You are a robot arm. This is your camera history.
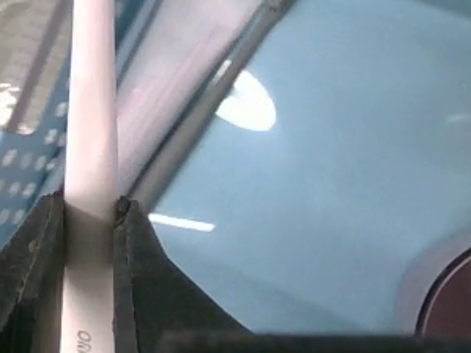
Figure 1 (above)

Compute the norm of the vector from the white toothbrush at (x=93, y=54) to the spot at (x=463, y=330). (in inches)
8.4
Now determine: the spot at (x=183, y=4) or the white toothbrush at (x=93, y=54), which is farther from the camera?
spot at (x=183, y=4)
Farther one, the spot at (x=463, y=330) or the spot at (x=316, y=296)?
spot at (x=316, y=296)
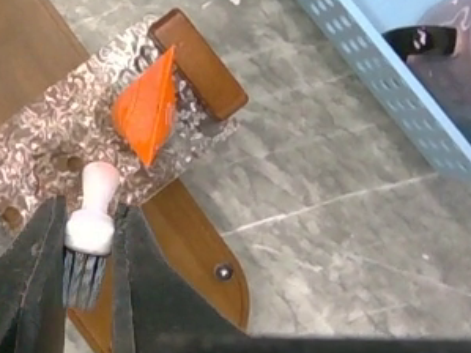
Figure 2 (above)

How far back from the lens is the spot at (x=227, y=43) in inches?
17.1
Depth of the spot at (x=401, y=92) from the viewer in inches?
15.8
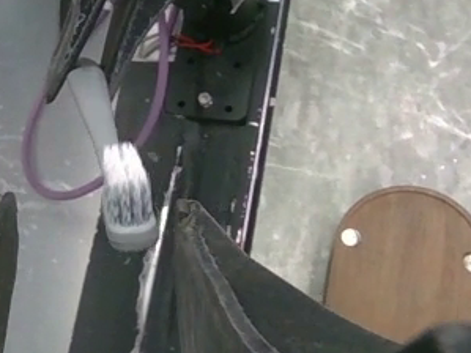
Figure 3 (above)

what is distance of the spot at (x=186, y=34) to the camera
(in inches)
23.0
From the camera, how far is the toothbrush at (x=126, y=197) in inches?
5.3
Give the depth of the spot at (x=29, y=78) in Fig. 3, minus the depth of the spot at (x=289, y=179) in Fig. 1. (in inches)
9.8
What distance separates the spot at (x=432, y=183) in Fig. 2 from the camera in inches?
18.2
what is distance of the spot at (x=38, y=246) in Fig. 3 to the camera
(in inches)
22.0
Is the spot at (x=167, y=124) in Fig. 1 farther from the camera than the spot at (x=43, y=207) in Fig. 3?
No
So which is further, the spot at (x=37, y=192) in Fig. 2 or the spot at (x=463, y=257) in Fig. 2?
spot at (x=463, y=257) in Fig. 2
